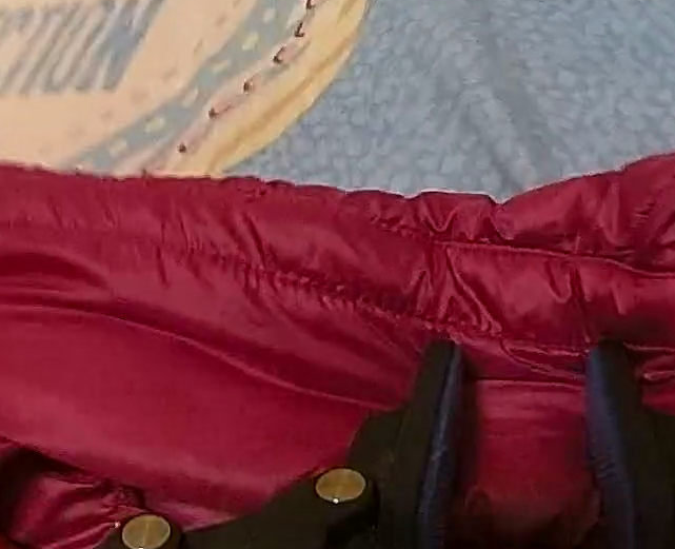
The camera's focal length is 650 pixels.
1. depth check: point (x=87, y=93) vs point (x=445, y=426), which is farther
point (x=87, y=93)
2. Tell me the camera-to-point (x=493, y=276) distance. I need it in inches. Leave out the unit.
4.2
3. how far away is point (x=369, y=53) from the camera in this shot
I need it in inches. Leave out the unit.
6.7
